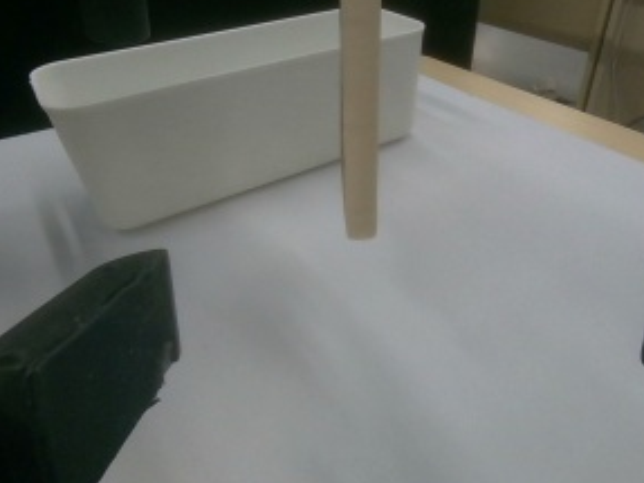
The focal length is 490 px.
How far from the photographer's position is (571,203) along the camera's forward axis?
0.335 m

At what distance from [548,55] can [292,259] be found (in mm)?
2585

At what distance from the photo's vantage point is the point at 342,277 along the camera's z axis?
293 millimetres

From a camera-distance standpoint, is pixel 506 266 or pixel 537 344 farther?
pixel 506 266

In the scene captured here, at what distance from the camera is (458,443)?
206 millimetres

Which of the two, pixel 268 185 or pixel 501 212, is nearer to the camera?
pixel 501 212

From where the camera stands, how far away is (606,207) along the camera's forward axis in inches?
12.93

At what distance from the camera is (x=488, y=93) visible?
528mm

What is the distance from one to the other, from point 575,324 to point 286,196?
0.697 feet

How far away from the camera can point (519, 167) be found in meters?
0.377

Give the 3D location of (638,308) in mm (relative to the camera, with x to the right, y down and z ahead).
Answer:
(174, 37, 254)

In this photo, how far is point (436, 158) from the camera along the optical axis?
395 millimetres

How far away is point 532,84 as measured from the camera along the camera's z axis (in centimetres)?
222.6

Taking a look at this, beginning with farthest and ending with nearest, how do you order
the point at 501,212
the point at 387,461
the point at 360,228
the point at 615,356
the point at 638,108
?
the point at 638,108
the point at 501,212
the point at 615,356
the point at 387,461
the point at 360,228

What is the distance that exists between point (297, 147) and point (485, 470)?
253mm

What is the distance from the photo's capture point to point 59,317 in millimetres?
67

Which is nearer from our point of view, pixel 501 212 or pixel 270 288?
pixel 270 288

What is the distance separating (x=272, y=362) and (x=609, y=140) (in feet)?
1.275

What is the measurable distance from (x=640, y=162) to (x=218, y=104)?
32.8cm

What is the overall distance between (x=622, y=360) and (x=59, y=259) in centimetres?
33.3

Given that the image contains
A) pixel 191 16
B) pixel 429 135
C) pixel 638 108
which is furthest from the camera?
pixel 638 108

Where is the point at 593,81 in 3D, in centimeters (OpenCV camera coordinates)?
(94.4, -55.5, 160.9)

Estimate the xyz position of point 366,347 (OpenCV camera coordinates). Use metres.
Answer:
(0.023, 0.054, 0.250)
